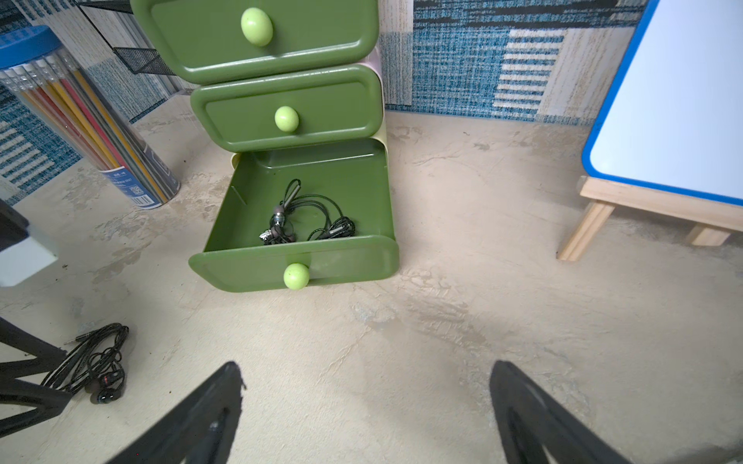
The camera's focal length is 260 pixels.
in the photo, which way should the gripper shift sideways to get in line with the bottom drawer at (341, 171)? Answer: left
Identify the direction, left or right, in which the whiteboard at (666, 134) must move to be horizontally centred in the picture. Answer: left
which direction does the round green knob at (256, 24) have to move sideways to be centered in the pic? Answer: right
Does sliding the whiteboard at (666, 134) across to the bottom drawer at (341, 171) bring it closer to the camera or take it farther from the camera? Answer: farther
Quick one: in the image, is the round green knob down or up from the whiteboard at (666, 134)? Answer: up
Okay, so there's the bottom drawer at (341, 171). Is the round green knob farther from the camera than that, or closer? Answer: closer
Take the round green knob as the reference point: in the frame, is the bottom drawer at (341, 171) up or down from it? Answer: down
